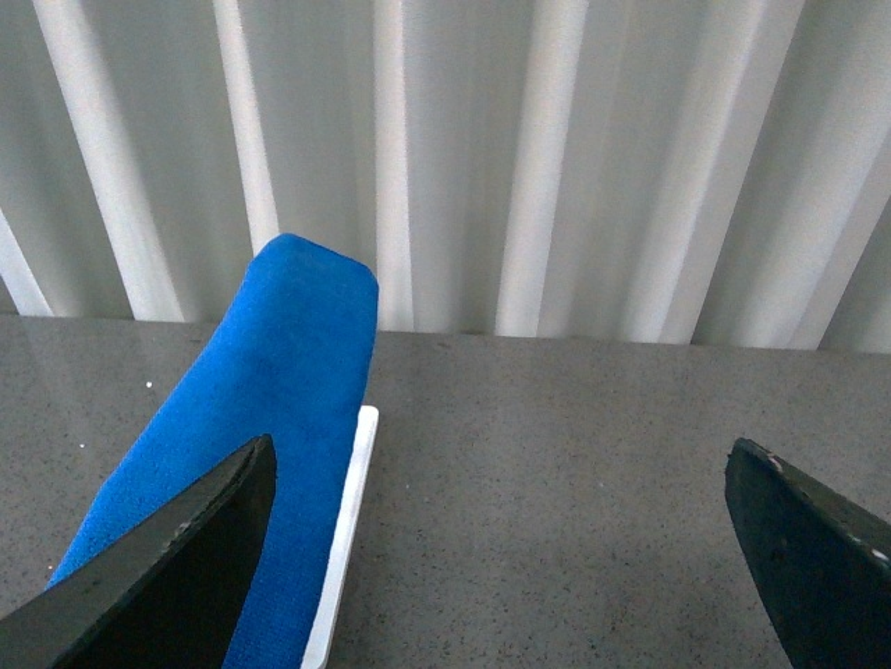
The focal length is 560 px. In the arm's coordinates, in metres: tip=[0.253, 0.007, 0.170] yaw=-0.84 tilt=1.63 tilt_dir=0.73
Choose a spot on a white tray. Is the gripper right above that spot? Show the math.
White tray: at (348, 531)
Spot straight below the gripper: below the image
Gap right in the image ≈ -0.073 m
Gap up in the image ≈ 0.230 m
Image right, in the arm's axes = (cos(yaw), sin(yaw)) = (cos(-0.84), sin(-0.84)) = (0.667, -0.745)
Image up, in the arm's axes = (-sin(yaw), cos(yaw)) = (0.745, 0.667)
Move = gap right × image right + gap up × image up = -0.073 × (0.667, -0.745) + 0.230 × (0.745, 0.667) = (0.123, 0.208) m
New position = tip + move = (0.253, 0.007) + (0.123, 0.208) = (0.376, 0.215) m
Distance to move = √(0.123² + 0.208²) = 0.242 m
Lined up (within 0.02 m)? 0.242 ≥ 0.02, so no
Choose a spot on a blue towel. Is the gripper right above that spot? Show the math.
Blue towel: at (265, 389)
Spot straight below the gripper: below the image
Gap right in the image ≈ -0.109 m
Gap up in the image ≈ 0.194 m
Image right, in the arm's axes = (cos(yaw), sin(yaw)) = (cos(-0.84), sin(-0.84)) = (0.667, -0.745)
Image up, in the arm's axes = (-sin(yaw), cos(yaw)) = (0.745, 0.667)
Move = gap right × image right + gap up × image up = -0.109 × (0.667, -0.745) + 0.194 × (0.745, 0.667) = (0.072, 0.211) m
New position = tip + move = (0.253, 0.007) + (0.072, 0.211) = (0.325, 0.218) m
Distance to move = √(0.072² + 0.211²) = 0.223 m
Lined up (within 0.02 m)? 0.223 ≥ 0.02, so no
